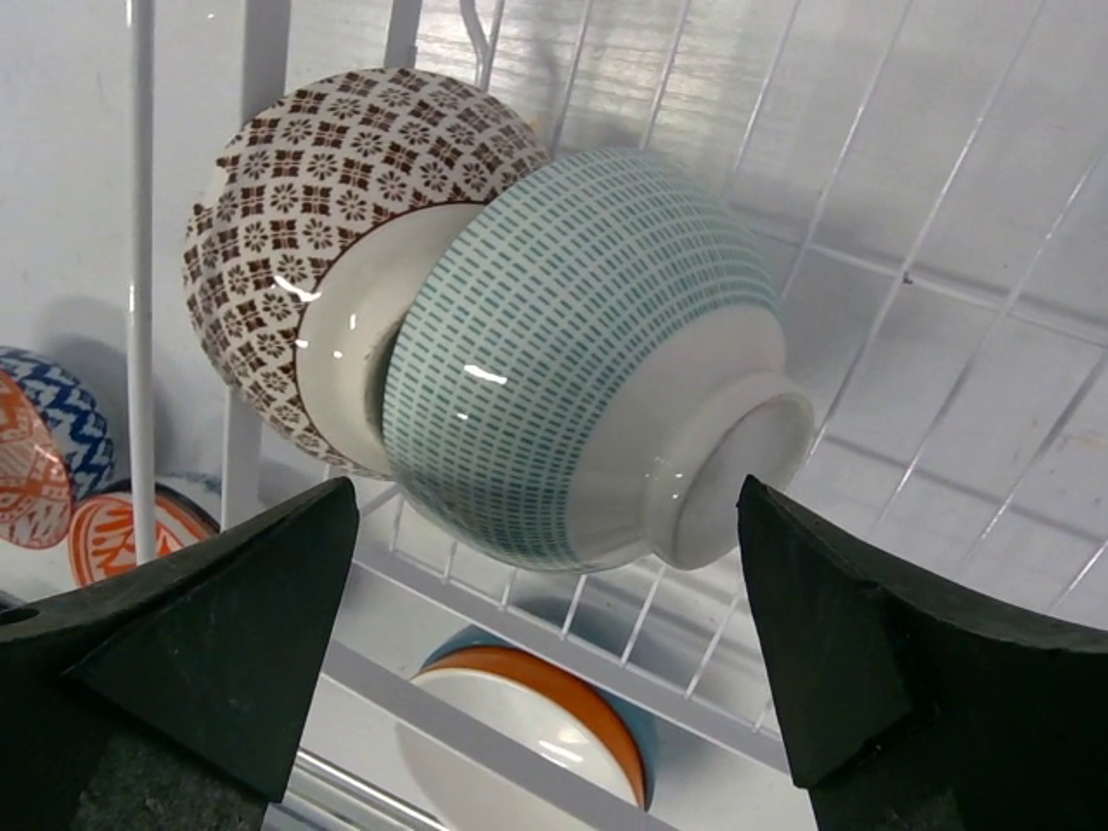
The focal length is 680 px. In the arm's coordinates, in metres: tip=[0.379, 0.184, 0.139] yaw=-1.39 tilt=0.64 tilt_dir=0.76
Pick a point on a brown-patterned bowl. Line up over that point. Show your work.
Brown-patterned bowl: at (340, 194)
Going straight down, the gripper lands at: (543, 496)
Gap right in the picture ≈ -0.048 m
Gap up in the picture ≈ 0.063 m
Picture right, in the arm's axes = (cos(yaw), sin(yaw)) = (cos(-1.39), sin(-1.39)) = (0.180, -0.984)
Picture up, in the arm's axes = (-sin(yaw), cos(yaw)) = (0.984, 0.180)
Move = gap right * picture right + gap up * picture up = -0.048 * (0.180, -0.984) + 0.063 * (0.984, 0.180) = (0.053, 0.059) m
New position = tip + move = (0.379, 0.184) + (0.053, 0.059) = (0.432, 0.243) m
Length of the move = sqrt(0.053^2 + 0.059^2) = 0.079 m
Lined up to begin with (within 0.02 m)? 0.079 >= 0.02, so no
